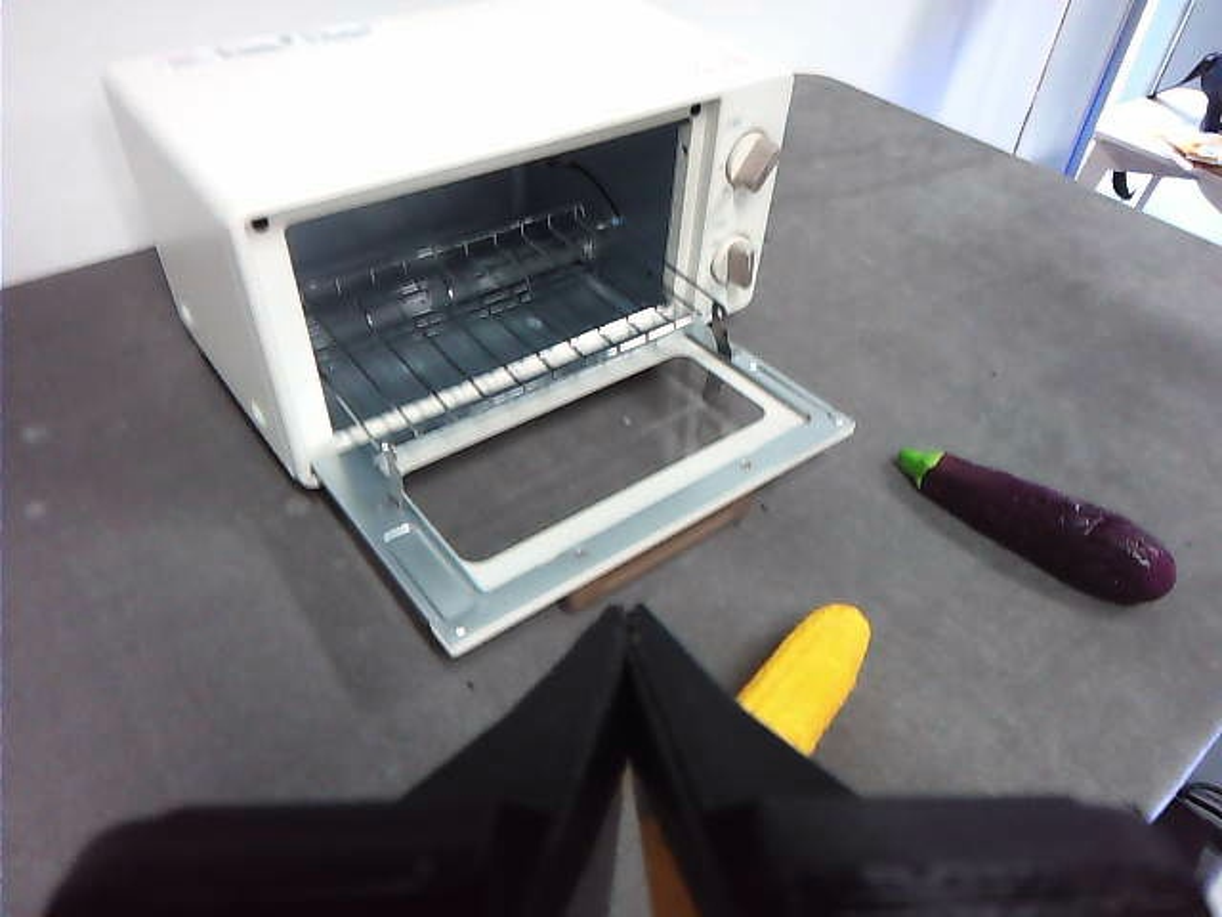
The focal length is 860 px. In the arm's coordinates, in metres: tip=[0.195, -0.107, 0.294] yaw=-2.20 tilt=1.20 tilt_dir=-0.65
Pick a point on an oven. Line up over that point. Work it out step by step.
Oven: pixel (438, 98)
Spot straight below the gripper: below the image
Gap right in the image ~ -0.099 m
Gap up in the image ~ 0.419 m
Image right, in the arm's axes = (cos(yaw), sin(yaw)) = (cos(-2.20), sin(-2.20)) = (-0.589, -0.808)
Image up, in the arm's axes = (-sin(yaw), cos(yaw)) = (0.808, -0.589)
Move = gap right * image right + gap up * image up = -0.099 * (-0.589, -0.808) + 0.419 * (0.808, -0.589) = (0.397, -0.167) m
New position = tip + move = (0.195, -0.107) + (0.397, -0.167) = (0.592, -0.274) m
Distance to move = sqrt(0.397**2 + (-0.167)**2) = 0.431 m
Lined up before the move (within 0.02 m)? 0.431 >= 0.02, so no
